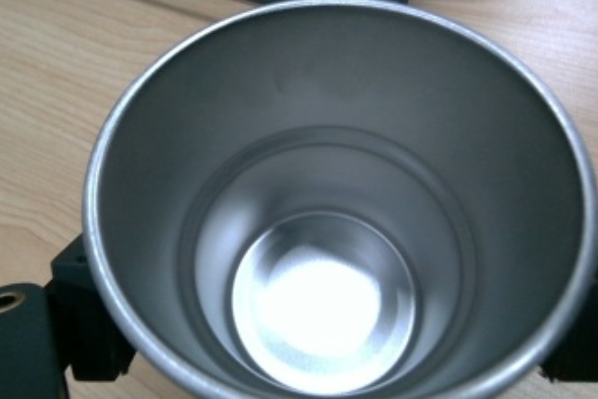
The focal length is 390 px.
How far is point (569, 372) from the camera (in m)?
0.07
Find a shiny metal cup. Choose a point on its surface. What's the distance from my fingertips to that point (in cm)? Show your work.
Where the fingertips would meet: pixel (317, 204), depth ≈ 11.2 cm
Shiny metal cup: pixel (336, 132), depth ≈ 8.6 cm
Ahead = object depth - fingertip depth = 8.6 - 11.2 = -2.6 cm
Right of the fingertips ≈ 0.2 cm
Down from the fingertips ≈ -1.7 cm
Total distance = sqrt(ahead^2 + right^2 + down^2) = sqrt((-2.6)^2 + 0.2^2 + (-1.7)^2) = 3.1 cm
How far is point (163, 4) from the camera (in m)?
0.23
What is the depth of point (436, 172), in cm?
7.8
